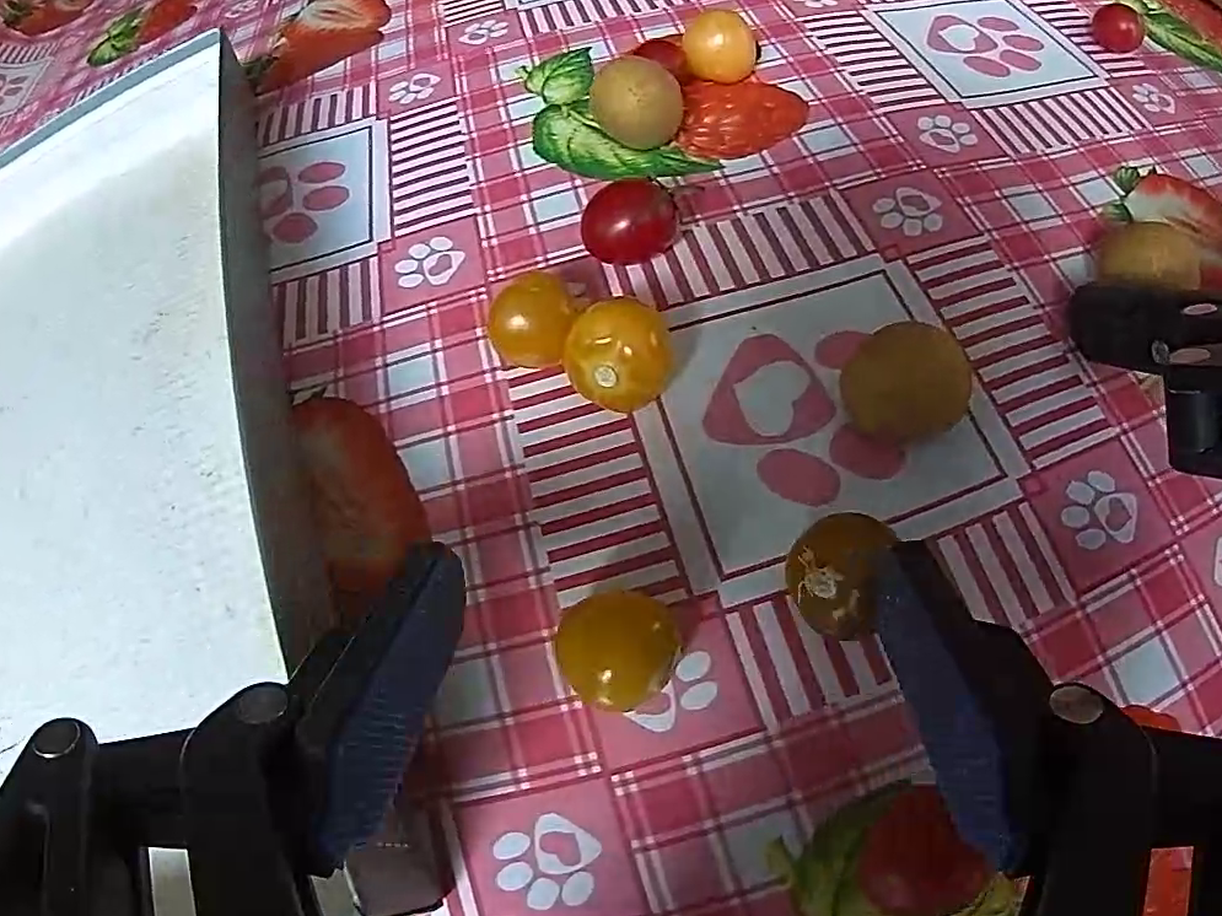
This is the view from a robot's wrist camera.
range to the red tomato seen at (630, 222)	17.8 centimetres
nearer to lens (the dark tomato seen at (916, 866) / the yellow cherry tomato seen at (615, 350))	the dark tomato
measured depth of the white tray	15.1 centimetres
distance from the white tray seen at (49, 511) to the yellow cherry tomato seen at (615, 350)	16.2 centimetres
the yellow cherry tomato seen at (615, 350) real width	2.2 centimetres
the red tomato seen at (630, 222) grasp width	2.3 centimetres
